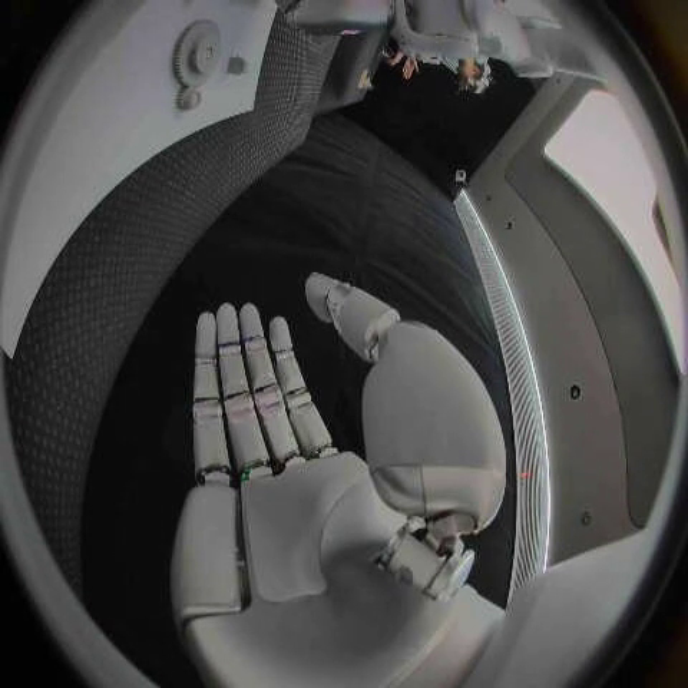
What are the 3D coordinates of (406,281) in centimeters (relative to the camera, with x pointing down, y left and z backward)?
(-28.9, -39.8, -108.3)

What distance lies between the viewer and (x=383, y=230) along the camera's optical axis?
118.5 centimetres

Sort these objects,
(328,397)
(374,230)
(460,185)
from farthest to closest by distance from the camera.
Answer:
1. (460,185)
2. (374,230)
3. (328,397)

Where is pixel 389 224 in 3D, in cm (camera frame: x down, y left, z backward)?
(-67.1, -35.5, -124.7)

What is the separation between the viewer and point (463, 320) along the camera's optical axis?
1.234m

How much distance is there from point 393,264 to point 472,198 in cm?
248.9

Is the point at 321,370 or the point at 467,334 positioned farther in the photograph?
the point at 467,334

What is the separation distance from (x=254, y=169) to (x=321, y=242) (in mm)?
589

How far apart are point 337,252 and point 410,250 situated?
618 millimetres

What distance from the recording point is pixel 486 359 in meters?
1.217

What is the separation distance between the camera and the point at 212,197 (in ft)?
0.804

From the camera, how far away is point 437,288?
121.8cm

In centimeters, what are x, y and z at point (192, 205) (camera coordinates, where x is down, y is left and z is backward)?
(-15.9, 21.2, -20.6)

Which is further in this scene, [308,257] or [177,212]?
[308,257]

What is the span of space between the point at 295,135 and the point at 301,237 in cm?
43.2

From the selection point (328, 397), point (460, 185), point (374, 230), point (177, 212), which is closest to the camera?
point (177, 212)

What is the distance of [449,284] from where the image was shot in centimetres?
131.5

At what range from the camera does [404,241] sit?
1251 millimetres

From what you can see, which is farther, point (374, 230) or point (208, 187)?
point (374, 230)

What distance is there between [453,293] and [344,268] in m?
0.933

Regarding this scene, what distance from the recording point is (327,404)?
63.3cm

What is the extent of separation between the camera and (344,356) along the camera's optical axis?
731mm

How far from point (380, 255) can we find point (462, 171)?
2708 millimetres
